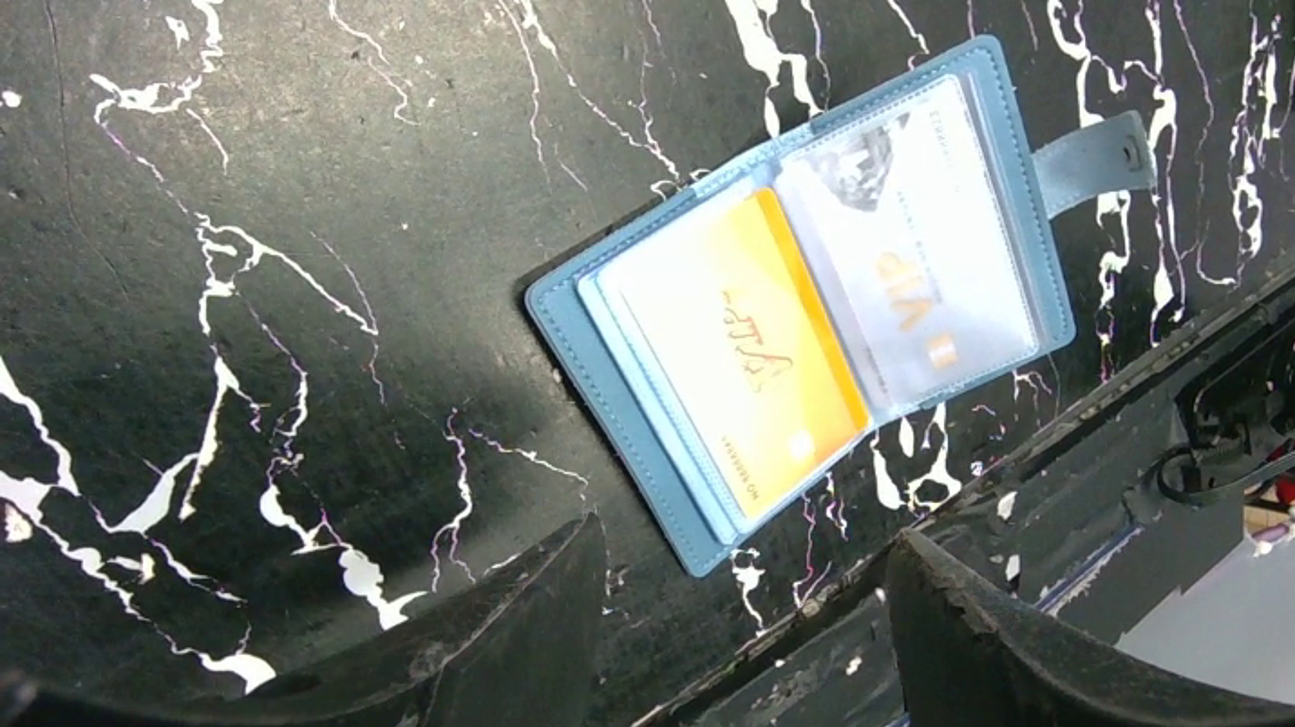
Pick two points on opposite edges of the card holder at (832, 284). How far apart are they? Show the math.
True size ≈ 10.1 cm
Edge pixels: (782, 136), (945, 397)
Size in pixels = sqrt((945 - 782)^2 + (397 - 136)^2) = 308 px
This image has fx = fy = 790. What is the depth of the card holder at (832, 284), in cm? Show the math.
Distance from the camera = focal length * true size / size in pixels = 790 * 10.1 / 308 = 25.9 cm
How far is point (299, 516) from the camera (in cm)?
18.6
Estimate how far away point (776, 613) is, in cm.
27.3
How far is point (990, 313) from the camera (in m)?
0.250
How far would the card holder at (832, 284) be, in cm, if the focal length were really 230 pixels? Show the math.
Distance from the camera = focal length * true size / size in pixels = 230 * 10.1 / 308 = 7.5 cm
